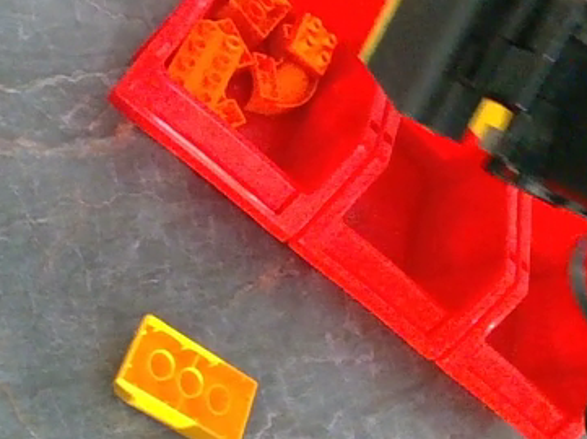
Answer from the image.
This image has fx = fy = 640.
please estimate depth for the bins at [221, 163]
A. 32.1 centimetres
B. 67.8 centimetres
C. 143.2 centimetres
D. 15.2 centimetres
A. 32.1 centimetres
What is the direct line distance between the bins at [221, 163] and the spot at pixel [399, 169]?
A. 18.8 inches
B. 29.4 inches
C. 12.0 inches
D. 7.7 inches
D. 7.7 inches
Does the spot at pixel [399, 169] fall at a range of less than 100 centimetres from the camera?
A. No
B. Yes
B. Yes
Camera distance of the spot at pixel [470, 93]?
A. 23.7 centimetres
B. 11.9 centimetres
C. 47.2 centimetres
A. 23.7 centimetres
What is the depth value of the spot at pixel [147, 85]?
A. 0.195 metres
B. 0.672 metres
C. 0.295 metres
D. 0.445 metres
C. 0.295 metres
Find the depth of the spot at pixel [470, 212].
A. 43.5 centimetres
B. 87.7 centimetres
A. 43.5 centimetres
